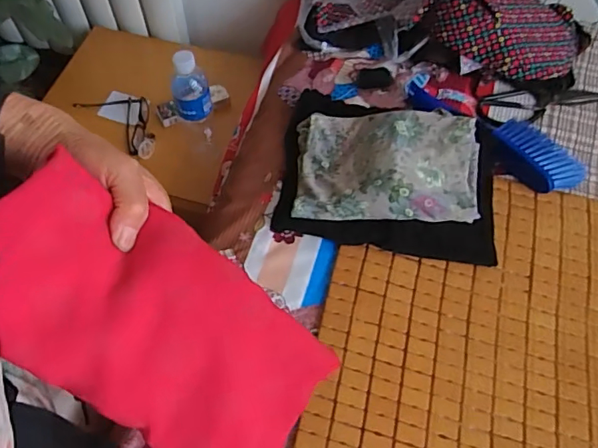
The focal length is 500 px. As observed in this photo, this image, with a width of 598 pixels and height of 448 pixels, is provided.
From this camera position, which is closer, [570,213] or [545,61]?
[570,213]

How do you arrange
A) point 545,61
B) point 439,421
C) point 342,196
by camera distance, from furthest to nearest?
point 545,61 → point 342,196 → point 439,421

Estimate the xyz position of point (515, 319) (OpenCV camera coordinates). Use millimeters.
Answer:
(267, 118, 654)

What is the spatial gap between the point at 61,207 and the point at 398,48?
0.670m

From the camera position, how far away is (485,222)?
66.4 cm

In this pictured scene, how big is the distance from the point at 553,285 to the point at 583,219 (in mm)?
113

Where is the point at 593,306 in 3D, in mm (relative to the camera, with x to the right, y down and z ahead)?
(367, 103, 669)

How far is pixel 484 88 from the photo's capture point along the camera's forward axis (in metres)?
0.820

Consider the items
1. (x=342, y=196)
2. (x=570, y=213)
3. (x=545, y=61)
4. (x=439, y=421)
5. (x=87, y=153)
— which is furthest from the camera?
(x=545, y=61)

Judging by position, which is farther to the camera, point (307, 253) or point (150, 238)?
point (307, 253)

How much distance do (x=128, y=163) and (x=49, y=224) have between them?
2.69 inches

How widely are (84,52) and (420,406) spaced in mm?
979

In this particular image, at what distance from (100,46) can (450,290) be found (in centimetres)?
89.1

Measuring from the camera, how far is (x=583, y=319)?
26.04 inches

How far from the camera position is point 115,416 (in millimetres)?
314

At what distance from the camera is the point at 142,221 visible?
0.315m

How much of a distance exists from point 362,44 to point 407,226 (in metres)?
0.369

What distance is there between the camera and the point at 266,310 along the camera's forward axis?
1.163 ft

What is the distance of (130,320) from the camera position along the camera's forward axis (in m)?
0.293

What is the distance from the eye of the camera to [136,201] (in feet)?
1.022

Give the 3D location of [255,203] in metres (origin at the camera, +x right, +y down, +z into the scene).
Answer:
(-0.063, -0.029, 0.711)

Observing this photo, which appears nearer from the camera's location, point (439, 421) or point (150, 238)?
point (150, 238)

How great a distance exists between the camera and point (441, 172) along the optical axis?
2.223 feet
